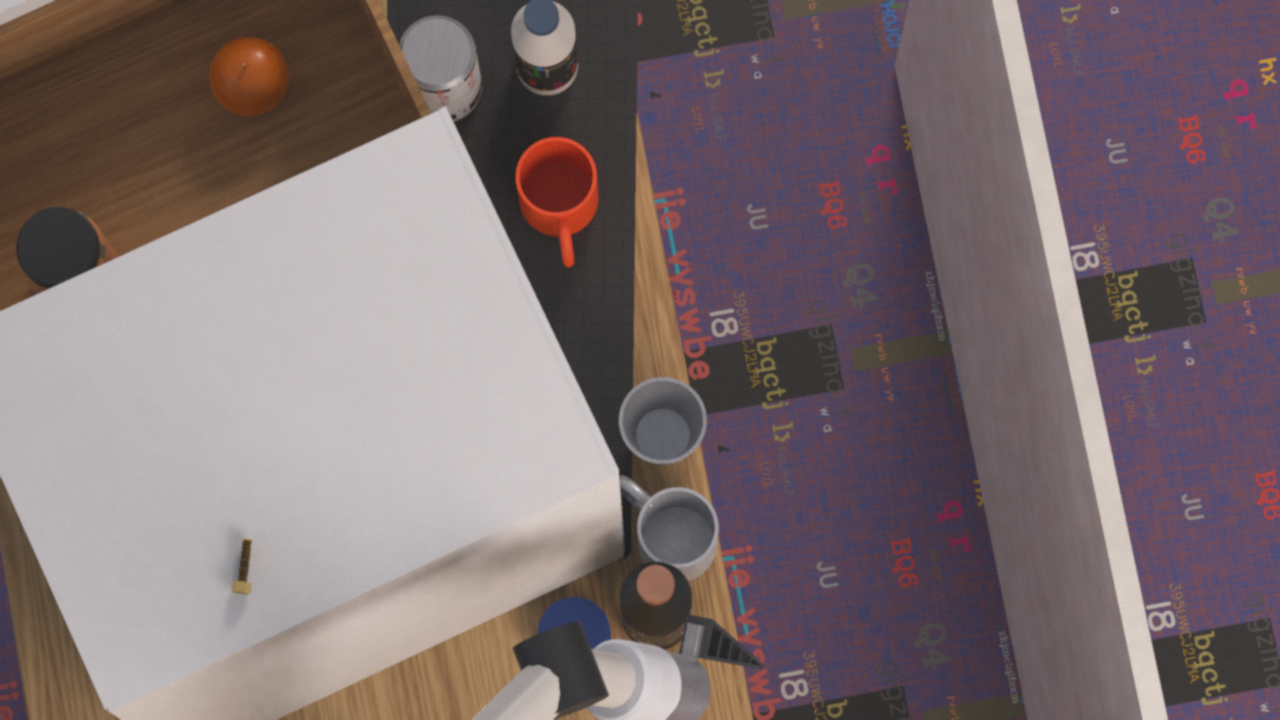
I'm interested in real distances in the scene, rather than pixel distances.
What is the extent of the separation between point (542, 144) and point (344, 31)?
0.286 metres

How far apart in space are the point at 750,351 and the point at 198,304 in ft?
4.160

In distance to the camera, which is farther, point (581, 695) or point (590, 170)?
point (590, 170)

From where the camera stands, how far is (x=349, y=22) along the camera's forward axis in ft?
10.091

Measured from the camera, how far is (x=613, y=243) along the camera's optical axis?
3.368 meters

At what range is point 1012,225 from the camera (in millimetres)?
3391

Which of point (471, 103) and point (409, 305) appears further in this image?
point (471, 103)

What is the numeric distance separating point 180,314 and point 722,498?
1250 millimetres

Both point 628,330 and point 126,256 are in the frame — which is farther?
point 628,330

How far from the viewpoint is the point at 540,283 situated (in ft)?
11.031

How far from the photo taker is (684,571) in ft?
10.645

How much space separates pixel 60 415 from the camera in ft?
9.402

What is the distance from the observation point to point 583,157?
3318mm

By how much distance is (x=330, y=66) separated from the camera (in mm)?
3069

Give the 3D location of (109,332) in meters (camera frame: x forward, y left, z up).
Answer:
(2.877, 0.397, 0.021)

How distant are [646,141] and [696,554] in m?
0.889

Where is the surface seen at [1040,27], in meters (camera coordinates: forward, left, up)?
(4.127, -0.430, 0.357)

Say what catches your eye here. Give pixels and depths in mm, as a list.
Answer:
- bolt [243,569]: 2836 mm
- can [443,64]: 3272 mm
